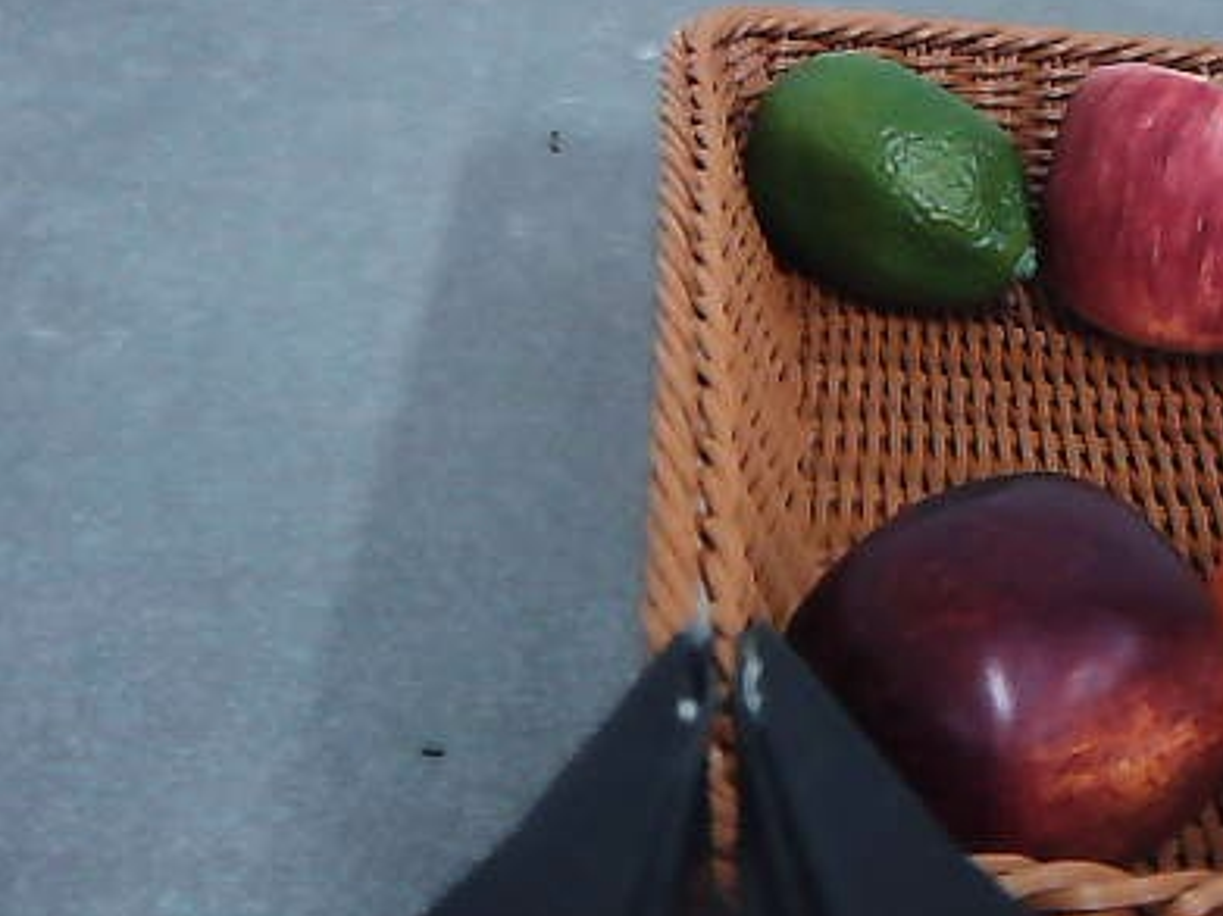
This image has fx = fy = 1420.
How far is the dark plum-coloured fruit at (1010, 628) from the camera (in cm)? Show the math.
Physical size ≈ 5.9 cm
Edges: (910, 508), (1176, 827)
Size in the image = √((1176 - 910)² + (827 - 508)²) = 415 px
Distance from the camera = focal length × physical size / size in the image = 1420 × 5.9 / 415 = 20.2 cm
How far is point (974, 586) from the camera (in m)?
0.205
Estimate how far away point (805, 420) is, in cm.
32.9
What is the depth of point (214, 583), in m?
0.287
